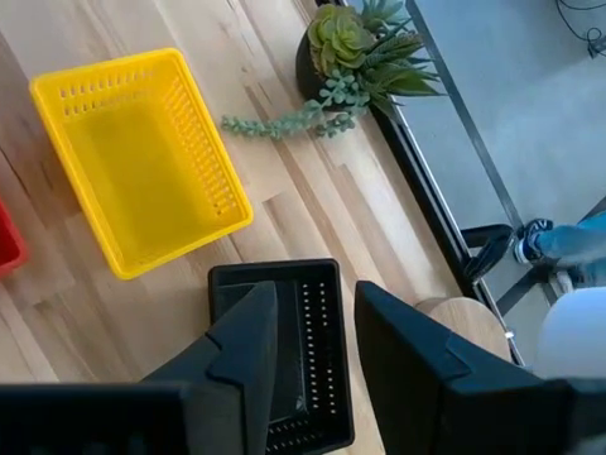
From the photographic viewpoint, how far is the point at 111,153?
0.350 m

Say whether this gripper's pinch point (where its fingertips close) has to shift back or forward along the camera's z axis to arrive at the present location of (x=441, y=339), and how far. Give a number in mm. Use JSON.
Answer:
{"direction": "back", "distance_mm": 35}

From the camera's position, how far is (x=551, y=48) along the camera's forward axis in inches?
87.86

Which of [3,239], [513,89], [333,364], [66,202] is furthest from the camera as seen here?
[513,89]

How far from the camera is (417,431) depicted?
7.1 cm

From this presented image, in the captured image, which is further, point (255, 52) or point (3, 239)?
point (255, 52)

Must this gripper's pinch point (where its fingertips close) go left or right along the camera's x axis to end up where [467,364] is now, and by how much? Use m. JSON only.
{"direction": "right", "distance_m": 0.021}

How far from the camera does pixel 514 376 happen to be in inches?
2.45

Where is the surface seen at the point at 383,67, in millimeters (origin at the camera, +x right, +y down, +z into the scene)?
(76, -153, 397)

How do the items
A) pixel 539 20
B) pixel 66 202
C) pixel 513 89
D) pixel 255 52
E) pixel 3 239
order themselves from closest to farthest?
pixel 3 239
pixel 66 202
pixel 255 52
pixel 513 89
pixel 539 20

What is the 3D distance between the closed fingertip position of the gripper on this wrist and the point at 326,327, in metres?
0.270

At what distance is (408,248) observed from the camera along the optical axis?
0.492m

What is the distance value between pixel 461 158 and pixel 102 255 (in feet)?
5.566

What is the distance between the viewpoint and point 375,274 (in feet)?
1.519

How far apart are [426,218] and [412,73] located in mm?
185

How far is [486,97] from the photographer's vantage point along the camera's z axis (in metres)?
1.924

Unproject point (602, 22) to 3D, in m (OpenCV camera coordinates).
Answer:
(1.772, -1.217, 2.518)

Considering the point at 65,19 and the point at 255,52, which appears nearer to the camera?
the point at 65,19

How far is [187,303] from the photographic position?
36.1cm

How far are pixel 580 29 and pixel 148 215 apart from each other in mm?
2874

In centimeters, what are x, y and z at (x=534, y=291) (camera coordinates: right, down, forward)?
(101.9, 28.1, 185.9)

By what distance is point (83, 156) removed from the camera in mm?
338

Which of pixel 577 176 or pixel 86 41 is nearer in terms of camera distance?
pixel 86 41

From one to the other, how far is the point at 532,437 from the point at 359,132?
0.464m

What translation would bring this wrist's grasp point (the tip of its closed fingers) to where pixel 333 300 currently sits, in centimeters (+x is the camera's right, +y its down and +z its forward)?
(2.2, 4.4, 24.9)

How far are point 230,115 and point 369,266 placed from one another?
21.9 cm

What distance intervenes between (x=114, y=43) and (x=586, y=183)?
2.417 metres
